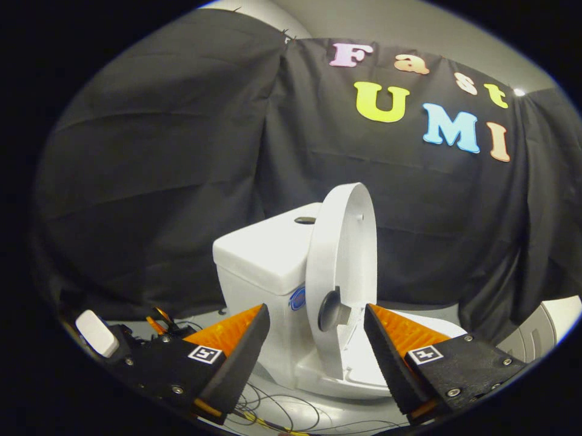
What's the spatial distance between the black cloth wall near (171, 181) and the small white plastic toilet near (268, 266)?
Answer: 31.2 inches.
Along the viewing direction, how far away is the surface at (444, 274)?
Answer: 36.6 inches.
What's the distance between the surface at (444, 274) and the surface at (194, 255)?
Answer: 59.4 inches.
